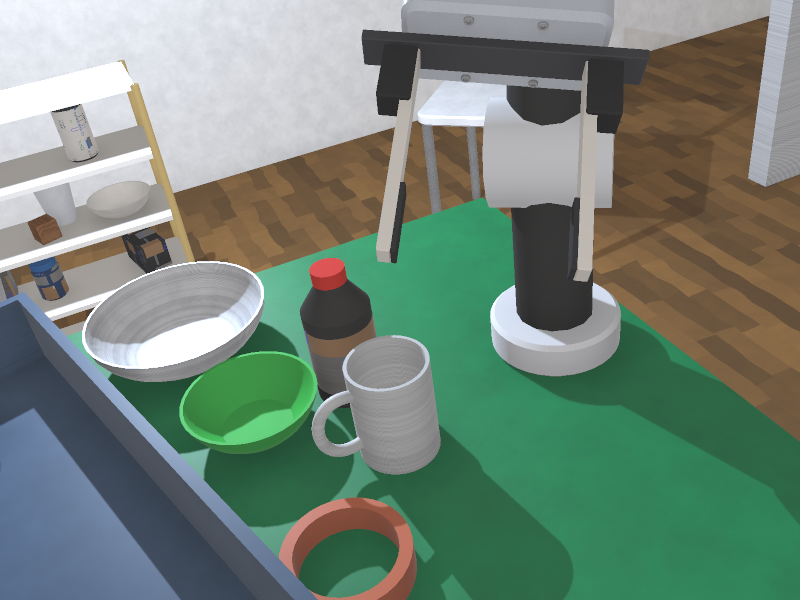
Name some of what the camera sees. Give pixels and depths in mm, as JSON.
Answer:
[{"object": "bowl", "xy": [249, 402], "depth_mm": 734}]

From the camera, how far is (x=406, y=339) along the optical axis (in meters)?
0.643

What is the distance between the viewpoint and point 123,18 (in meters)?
2.681

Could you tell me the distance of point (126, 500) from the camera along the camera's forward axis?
0.654 m

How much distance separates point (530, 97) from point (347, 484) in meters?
0.335

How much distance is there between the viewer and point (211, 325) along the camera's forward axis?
0.845 m

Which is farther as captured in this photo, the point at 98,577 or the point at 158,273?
the point at 158,273

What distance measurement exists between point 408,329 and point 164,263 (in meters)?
1.281

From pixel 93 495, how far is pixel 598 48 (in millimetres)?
532

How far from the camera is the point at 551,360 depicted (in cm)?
70.3

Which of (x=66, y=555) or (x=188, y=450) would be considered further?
(x=188, y=450)

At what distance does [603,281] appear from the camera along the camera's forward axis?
2211 millimetres

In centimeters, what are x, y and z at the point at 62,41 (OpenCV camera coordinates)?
(-111.3, -85.2, 263.8)

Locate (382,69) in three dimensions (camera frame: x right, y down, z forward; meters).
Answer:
(-0.008, -0.108, 0.375)

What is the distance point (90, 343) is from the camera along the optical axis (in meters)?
0.783

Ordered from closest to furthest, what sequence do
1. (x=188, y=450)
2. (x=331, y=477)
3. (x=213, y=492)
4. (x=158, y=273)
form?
(x=213, y=492)
(x=331, y=477)
(x=188, y=450)
(x=158, y=273)

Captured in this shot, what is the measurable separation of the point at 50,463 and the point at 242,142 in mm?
2490

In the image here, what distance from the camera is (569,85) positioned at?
40.1 cm
